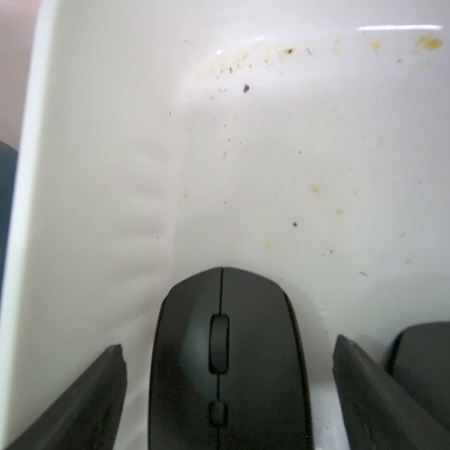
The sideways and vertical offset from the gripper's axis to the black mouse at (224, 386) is two millimetres to the left and three millimetres down.
